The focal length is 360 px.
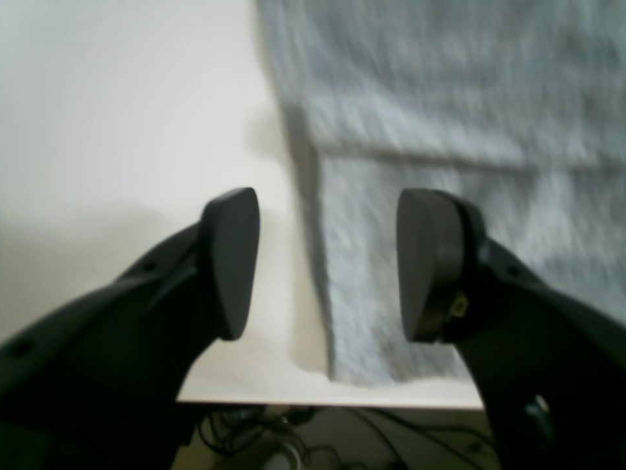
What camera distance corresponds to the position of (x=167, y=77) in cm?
21.6

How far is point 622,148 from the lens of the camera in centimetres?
13.9

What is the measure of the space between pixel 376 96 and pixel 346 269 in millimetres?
87

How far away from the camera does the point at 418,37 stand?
167mm

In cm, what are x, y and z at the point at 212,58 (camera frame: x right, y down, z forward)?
(-5.7, -10.0, 20.6)

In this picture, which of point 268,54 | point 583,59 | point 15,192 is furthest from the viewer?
point 15,192

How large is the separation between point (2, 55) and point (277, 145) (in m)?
0.222

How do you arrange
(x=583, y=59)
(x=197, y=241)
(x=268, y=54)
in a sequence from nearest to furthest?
(x=197, y=241) → (x=583, y=59) → (x=268, y=54)

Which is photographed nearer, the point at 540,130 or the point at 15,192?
the point at 540,130

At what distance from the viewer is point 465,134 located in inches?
6.30

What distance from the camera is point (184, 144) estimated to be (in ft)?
0.696

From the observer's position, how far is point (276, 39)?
0.192 metres

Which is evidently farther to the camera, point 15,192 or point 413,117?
point 15,192

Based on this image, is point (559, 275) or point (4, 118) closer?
point (559, 275)

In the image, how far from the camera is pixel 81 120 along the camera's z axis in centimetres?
23.7

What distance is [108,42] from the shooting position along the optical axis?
0.229 m

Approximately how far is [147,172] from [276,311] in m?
0.116

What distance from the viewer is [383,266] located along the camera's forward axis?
17.2 cm

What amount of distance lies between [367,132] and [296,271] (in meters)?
0.080

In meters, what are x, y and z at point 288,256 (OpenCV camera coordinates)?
(-0.013, 0.011, 0.189)

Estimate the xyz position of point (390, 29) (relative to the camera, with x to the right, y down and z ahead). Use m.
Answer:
(0.038, -0.100, 0.172)

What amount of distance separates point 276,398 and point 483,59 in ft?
0.644

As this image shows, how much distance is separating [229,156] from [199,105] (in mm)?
37
